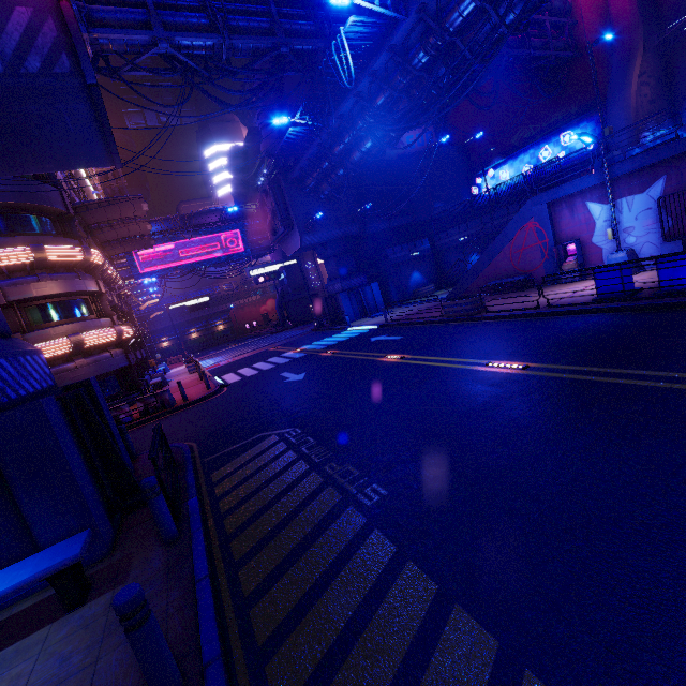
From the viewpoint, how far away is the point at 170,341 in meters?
62.0

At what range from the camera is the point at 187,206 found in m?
71.4

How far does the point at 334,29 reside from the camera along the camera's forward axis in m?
16.5

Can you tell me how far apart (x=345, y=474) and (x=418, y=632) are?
312 cm

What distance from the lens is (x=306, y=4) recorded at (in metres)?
16.9

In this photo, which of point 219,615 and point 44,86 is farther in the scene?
point 44,86

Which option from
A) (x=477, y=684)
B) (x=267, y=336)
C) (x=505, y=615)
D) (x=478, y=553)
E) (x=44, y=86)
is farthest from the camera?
(x=267, y=336)

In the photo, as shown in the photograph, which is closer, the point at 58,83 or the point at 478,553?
the point at 478,553

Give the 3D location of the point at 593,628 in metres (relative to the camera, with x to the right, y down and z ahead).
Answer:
(2.02, 2.31, 2.77)

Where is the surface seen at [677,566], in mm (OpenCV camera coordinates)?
(2964, 1978, 3035)

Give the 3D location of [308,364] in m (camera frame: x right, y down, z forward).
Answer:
(-1.78, 1.12, 17.52)

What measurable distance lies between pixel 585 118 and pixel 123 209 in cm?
3419

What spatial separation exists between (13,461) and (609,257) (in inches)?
800

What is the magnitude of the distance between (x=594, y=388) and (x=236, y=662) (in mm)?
7019

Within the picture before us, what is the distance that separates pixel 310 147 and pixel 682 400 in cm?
2314

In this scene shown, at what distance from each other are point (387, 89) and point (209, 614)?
19760 mm

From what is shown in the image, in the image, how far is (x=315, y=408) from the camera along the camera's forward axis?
10.3 meters

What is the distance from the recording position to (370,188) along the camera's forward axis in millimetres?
31406

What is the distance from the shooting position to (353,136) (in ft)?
64.0

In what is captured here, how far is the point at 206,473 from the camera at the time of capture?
26.4ft

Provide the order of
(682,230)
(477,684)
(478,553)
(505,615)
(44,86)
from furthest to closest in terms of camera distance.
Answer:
(682,230) → (44,86) → (478,553) → (505,615) → (477,684)

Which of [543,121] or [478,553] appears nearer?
[478,553]

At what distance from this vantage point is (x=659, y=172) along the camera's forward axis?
13.7m
